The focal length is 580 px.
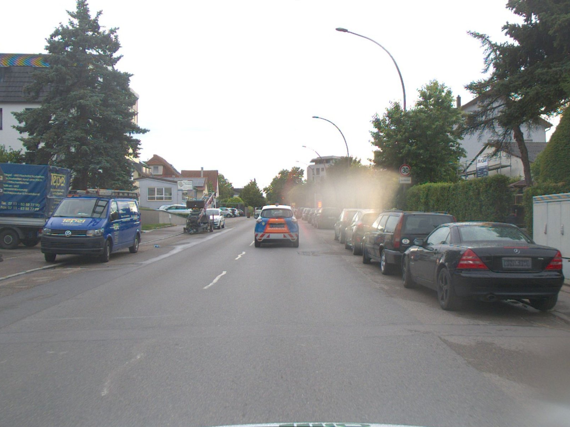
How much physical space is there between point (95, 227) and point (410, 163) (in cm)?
1850

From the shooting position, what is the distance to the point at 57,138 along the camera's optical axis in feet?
97.3

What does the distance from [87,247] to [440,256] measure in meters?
11.5

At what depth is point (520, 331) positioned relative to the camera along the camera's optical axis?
7.04 meters

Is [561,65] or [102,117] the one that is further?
[102,117]

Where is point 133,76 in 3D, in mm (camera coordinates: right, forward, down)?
(-7767, 29526, -6699)

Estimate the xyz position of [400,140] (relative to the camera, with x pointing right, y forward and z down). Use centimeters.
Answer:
(555, 2740, -332)

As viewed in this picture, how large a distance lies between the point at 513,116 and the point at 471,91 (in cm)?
306

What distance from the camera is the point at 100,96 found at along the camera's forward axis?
93.0ft

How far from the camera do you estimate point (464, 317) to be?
7790mm

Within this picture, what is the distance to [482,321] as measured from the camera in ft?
25.0

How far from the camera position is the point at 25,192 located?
2115cm

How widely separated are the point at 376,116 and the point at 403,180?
3.54m

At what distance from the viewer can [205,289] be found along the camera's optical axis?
10410 millimetres

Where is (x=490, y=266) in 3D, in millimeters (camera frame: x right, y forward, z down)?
(2888, 8033, 711)

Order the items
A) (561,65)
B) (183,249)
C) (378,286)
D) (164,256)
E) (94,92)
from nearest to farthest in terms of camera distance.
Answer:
(378,286) → (561,65) → (164,256) → (183,249) → (94,92)

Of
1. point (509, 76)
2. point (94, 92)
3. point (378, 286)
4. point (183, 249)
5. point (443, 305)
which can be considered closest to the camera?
point (443, 305)

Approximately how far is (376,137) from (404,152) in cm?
249

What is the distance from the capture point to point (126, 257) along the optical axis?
18.4 m

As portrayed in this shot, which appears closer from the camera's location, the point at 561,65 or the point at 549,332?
the point at 549,332

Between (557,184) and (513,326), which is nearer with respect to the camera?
(513,326)

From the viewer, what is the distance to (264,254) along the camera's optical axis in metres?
17.7

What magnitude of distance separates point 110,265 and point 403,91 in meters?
18.0
